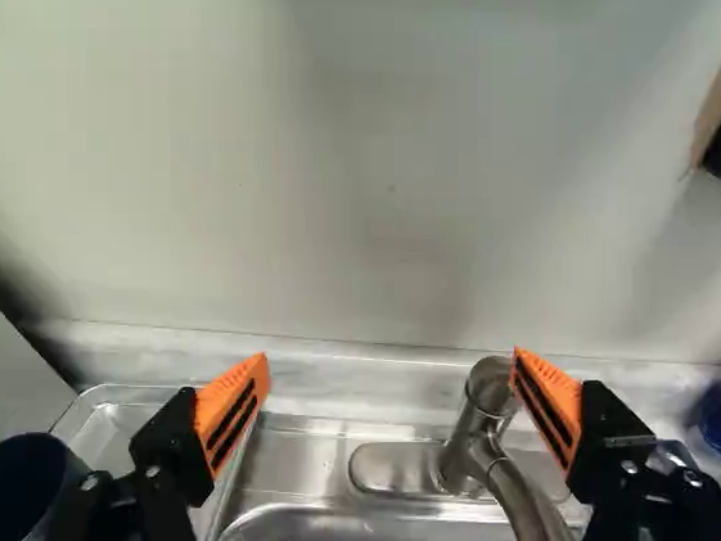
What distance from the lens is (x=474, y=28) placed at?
0.204 metres

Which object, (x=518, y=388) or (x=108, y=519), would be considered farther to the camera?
(x=518, y=388)

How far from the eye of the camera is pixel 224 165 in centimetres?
28.1

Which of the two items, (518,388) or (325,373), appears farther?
(325,373)

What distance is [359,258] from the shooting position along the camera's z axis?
320 mm

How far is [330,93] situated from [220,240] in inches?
7.10

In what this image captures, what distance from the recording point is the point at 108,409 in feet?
1.399

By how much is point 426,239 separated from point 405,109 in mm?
113

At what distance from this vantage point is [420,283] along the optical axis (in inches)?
12.94

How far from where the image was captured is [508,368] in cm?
22.8

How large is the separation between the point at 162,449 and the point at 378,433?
1.085ft

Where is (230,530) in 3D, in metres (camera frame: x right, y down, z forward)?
(-0.135, 0.270, 0.316)

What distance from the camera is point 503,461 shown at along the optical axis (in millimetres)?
213

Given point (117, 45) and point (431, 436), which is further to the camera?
point (431, 436)

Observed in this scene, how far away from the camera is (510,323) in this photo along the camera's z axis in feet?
1.144

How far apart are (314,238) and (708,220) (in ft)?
1.206

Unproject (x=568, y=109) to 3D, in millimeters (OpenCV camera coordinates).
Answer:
(154, -119, 222)

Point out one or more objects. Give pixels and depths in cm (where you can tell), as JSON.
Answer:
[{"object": "faucet", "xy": [482, 429], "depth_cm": 25.5}, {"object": "cup", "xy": [16, 495]}]
